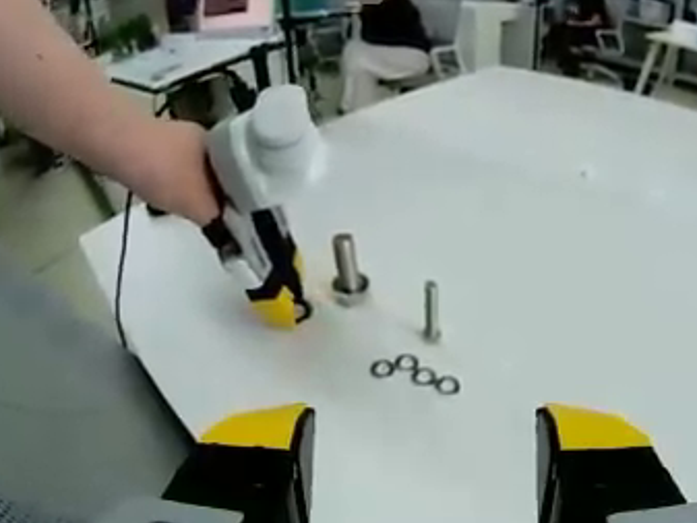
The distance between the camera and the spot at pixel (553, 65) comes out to 3.493 metres.
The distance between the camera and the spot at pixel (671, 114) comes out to 0.754 metres.
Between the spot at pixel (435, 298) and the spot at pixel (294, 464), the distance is 0.258 metres.
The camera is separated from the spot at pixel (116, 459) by 0.287 metres.
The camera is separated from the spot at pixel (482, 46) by 3.017 metres.
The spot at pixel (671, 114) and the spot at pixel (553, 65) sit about 3.346 metres from each other.
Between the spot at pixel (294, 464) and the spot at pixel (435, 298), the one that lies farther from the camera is the spot at pixel (435, 298).
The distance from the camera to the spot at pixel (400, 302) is 0.397 metres.
